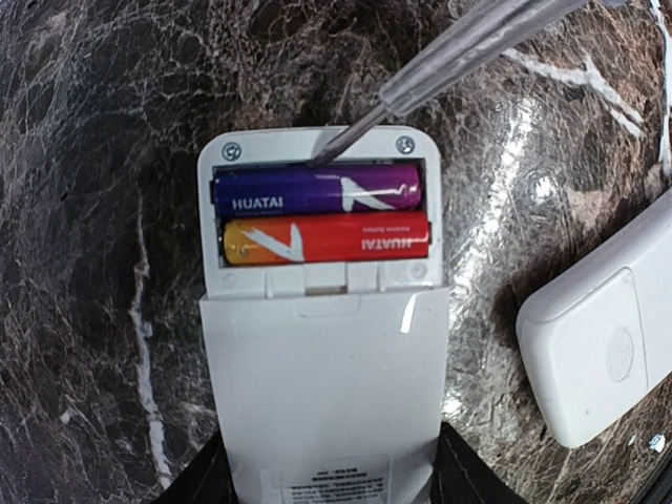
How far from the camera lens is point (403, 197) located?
74 millimetres

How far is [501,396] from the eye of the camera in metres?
0.094

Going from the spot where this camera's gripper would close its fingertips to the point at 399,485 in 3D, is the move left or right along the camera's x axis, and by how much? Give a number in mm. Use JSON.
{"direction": "right", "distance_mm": 17}

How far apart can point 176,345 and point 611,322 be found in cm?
11.8

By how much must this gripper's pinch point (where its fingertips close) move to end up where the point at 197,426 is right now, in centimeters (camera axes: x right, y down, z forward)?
(-4.2, -0.1, 0.4)

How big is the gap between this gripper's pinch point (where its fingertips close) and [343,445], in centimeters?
1.6

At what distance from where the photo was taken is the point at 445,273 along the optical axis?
0.089 meters

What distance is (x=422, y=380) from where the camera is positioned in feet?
0.252

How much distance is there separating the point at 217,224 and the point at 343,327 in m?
0.034

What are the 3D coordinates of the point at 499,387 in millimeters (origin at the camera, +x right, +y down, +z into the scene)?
(51, 40, 94)

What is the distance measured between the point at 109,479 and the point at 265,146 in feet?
0.439

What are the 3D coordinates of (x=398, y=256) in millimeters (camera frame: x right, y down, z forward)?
(15, 1, 74)

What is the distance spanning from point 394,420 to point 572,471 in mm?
96

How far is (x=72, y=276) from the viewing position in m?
0.090

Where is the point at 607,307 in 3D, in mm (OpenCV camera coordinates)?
(71, 14, 72)

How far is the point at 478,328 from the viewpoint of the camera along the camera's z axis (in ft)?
0.298

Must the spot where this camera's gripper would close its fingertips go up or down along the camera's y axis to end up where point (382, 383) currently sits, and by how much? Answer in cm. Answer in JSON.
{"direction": "up", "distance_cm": 2.5}

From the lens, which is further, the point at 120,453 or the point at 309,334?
the point at 120,453

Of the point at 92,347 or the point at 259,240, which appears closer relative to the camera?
the point at 259,240

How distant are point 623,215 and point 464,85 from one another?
0.214ft

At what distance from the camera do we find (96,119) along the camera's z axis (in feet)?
0.273

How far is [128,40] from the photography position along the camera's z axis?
0.080m

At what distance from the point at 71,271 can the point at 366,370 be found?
8.9 centimetres

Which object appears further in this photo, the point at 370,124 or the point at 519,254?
the point at 519,254

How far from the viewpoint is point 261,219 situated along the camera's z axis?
0.240 feet
